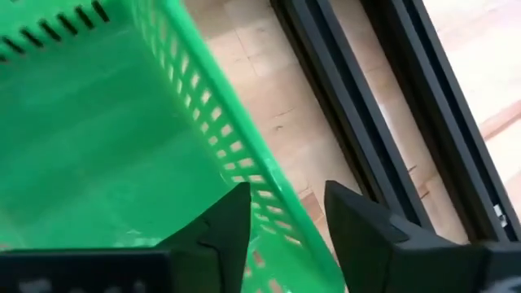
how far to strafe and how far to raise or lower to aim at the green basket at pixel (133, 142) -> Left: 0.073 m and up: 0.014 m.
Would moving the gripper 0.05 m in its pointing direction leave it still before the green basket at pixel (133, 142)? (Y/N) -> N.
